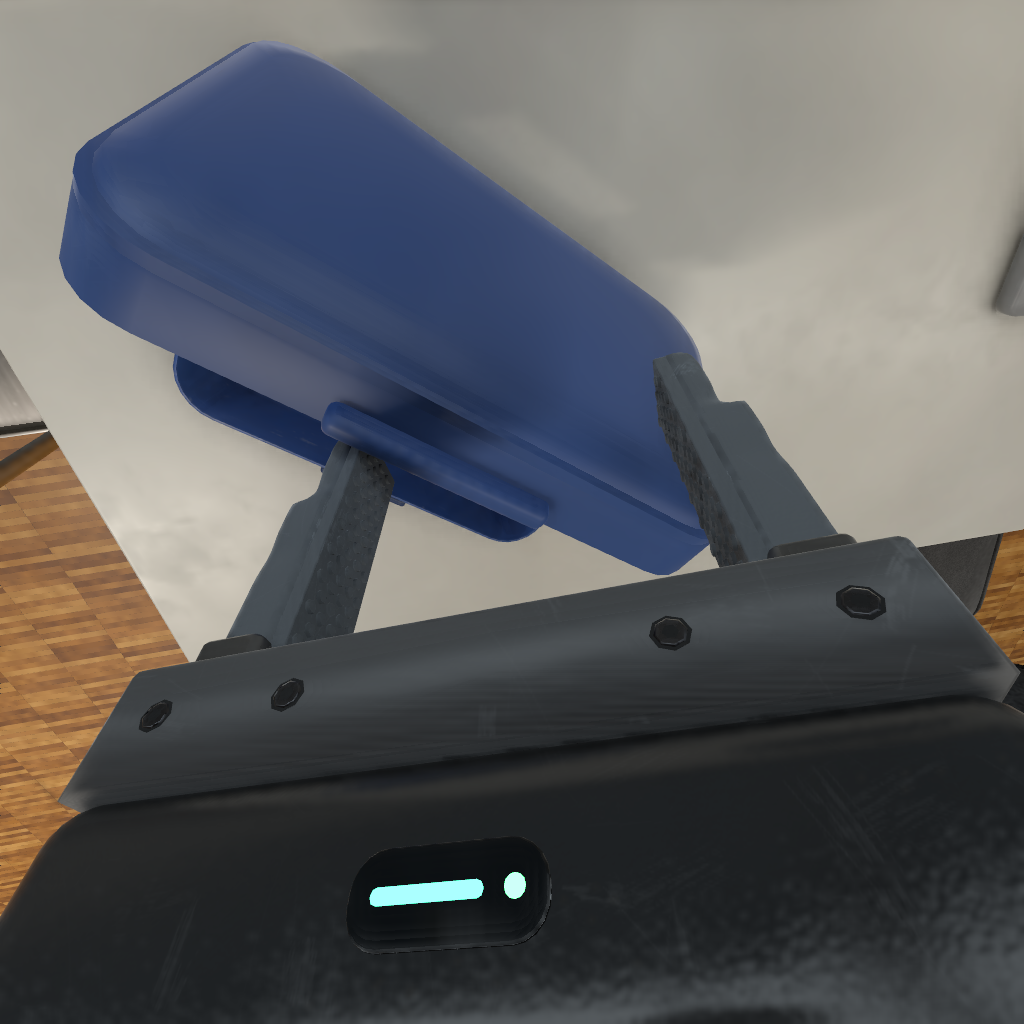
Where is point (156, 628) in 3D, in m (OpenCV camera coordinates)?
(-0.858, 0.281, 1.270)

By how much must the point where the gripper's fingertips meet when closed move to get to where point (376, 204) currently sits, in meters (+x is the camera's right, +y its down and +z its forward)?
(-0.040, -0.064, 0.001)

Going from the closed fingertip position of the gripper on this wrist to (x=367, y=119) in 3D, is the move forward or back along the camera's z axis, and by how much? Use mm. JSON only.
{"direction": "forward", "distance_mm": 22}

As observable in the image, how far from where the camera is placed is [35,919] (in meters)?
0.056

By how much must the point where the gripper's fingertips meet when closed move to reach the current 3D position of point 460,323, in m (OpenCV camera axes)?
(-0.015, -0.028, -0.005)

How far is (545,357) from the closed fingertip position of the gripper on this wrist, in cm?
2.7

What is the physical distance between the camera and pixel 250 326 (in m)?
0.122

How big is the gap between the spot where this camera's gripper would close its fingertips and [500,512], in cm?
2.6

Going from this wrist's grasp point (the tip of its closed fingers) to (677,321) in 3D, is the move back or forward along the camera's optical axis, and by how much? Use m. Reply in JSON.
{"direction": "forward", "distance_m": 0.085}

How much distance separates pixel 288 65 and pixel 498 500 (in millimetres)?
151

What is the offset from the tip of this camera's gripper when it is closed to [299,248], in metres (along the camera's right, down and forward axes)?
(-0.051, -0.038, -0.026)

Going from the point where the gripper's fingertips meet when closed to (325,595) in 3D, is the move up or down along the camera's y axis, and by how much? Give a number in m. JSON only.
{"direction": "down", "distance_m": 0.043}

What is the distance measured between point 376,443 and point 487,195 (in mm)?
118

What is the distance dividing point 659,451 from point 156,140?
6.03 inches

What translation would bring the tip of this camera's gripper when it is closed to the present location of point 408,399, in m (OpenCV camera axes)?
(-0.027, -0.004, -0.017)

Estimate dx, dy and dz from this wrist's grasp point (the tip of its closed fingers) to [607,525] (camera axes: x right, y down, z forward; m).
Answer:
(0.030, 0.029, 0.015)

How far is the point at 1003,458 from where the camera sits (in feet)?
1.327

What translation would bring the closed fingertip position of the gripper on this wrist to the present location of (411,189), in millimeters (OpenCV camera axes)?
(-32, -78, 15)

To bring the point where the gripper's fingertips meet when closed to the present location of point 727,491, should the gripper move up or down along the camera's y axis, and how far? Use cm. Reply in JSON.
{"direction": "down", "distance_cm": 2.1}

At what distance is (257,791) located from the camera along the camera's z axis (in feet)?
0.202
